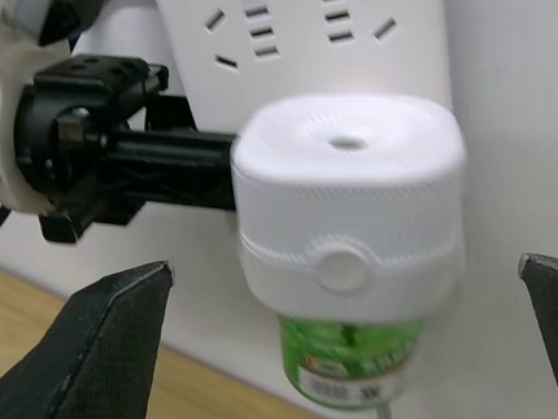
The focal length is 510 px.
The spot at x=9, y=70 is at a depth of 180mm.
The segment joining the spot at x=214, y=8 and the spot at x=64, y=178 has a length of 82mm.
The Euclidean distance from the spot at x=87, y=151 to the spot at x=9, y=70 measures 37mm.
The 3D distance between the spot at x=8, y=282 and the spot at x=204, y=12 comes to 484mm.
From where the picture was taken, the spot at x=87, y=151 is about 185mm away.
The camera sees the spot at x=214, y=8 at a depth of 168mm.
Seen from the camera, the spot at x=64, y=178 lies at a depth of 189mm.
